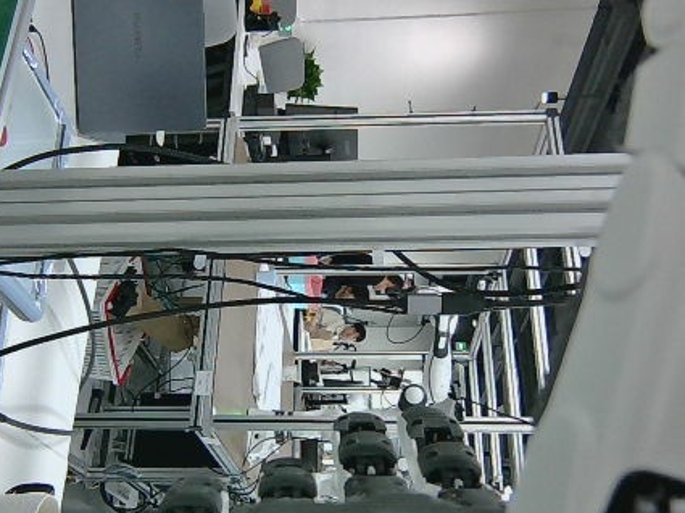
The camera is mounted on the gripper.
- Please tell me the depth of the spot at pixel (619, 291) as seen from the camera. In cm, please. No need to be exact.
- 8 centimetres
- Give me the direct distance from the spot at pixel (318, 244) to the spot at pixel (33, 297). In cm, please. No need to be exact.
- 46 centimetres
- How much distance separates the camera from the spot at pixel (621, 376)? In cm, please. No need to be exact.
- 8 centimetres
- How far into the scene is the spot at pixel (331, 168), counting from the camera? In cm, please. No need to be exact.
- 53 centimetres
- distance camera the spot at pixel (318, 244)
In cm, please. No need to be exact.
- 52 centimetres
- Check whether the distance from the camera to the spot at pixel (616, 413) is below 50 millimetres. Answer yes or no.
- no
